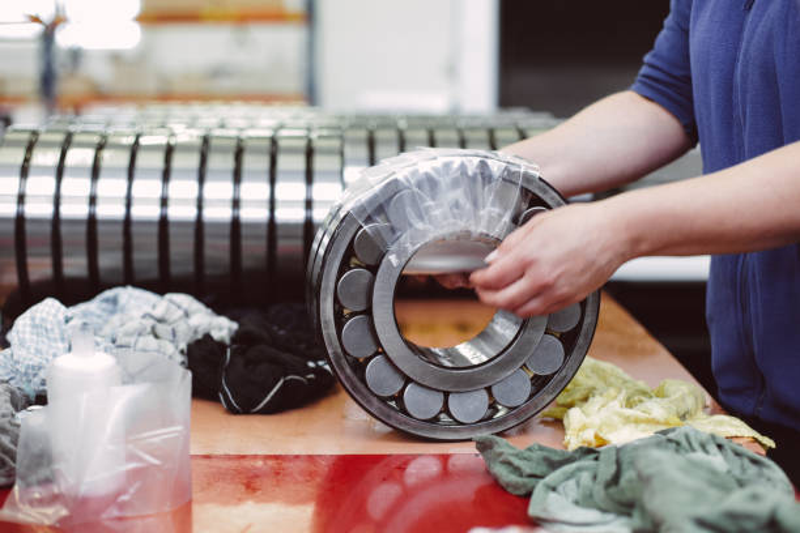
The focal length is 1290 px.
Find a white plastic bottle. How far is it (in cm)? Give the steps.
Pixel: (85, 419)
Edges: (79, 327), (90, 497)
Apparent size = √((90 − 79)² + (497 − 327)²) = 170 px
Real size ≈ 14.3 cm
Depth = focal length × real size / apparent size = 1290 × 14.3 / 170 = 108.5 cm
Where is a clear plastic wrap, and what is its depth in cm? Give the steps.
Pixel: (437, 199)
Edges: (348, 209), (536, 175)
Apparent size = √((536 − 348)² + (209 − 175)²) = 191 px
Real size ≈ 18.0 cm
Depth = focal length × real size / apparent size = 1290 × 18.0 / 191 = 121.6 cm
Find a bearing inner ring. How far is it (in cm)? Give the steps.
Pixel: (458, 358)
Edges: (373, 308), (520, 366)
Apparent size = √((520 − 373)² + (366 − 308)²) = 158 px
Real size ≈ 15.4 cm
Depth = focal length × real size / apparent size = 1290 × 15.4 / 158 = 125.7 cm
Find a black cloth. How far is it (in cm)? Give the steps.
Pixel: (262, 362)
Edges: (192, 374), (324, 352)
Apparent size = √((324 − 192)² + (374 − 352)²) = 134 px
Real size ≈ 14.5 cm
Depth = focal length × real size / apparent size = 1290 × 14.5 / 134 = 139.6 cm
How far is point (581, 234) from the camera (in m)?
1.133
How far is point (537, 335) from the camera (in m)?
1.262
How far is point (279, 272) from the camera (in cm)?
175.2
